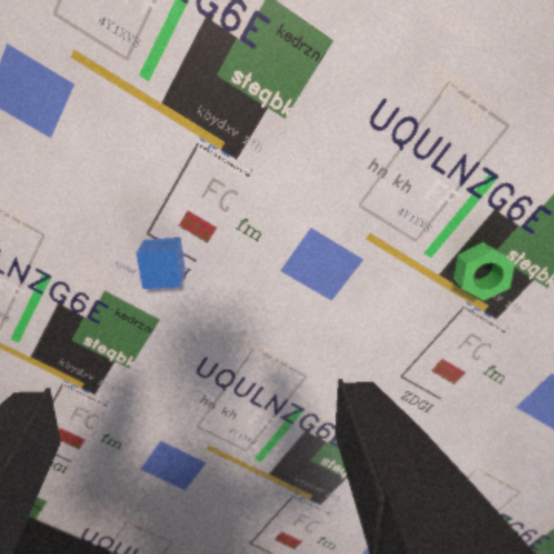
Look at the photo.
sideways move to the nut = Right by 156 mm
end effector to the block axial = 152 mm
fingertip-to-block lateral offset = Left by 28 mm
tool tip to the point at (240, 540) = 313 mm
